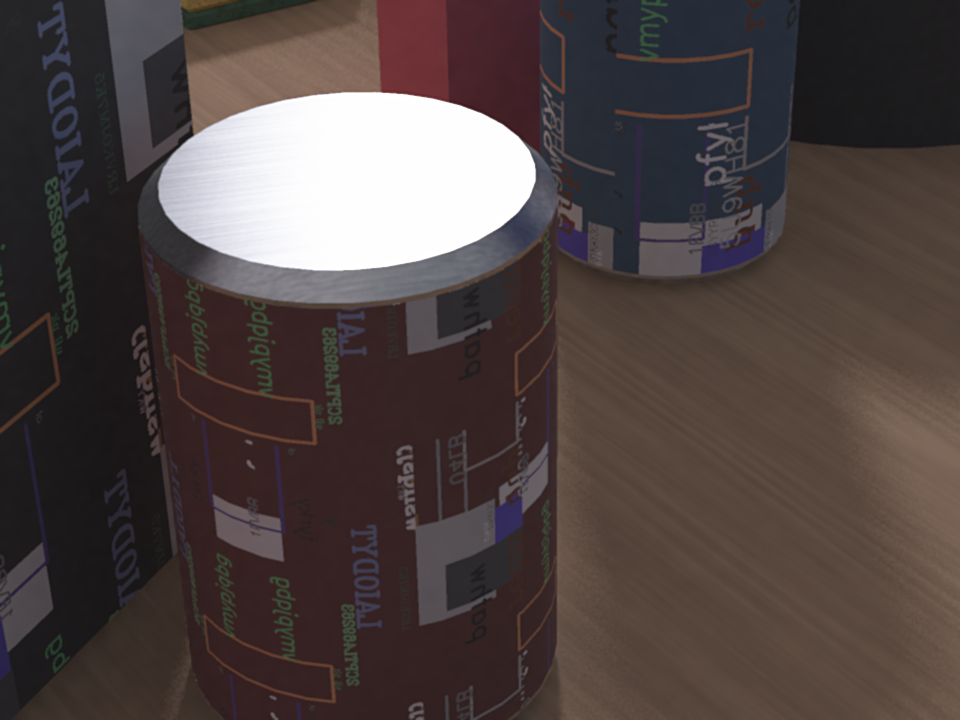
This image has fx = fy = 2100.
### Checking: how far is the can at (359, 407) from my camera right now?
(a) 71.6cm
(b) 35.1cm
b

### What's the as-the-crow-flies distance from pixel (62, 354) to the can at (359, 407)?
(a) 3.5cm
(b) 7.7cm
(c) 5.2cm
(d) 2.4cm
b

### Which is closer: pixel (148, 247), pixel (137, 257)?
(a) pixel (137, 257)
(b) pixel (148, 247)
b

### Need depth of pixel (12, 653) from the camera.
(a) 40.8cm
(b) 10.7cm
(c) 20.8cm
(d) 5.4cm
a

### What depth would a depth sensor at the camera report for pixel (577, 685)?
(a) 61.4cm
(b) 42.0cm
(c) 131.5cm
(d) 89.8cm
b

